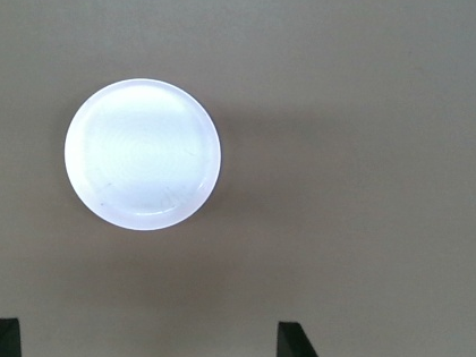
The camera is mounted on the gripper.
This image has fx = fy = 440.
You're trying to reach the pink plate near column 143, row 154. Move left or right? Left.
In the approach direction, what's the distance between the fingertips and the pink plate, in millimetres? 376 mm.
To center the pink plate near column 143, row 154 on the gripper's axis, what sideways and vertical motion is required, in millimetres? Left: 32 mm, then up: 39 mm.
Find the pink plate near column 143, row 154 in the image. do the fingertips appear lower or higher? Lower.
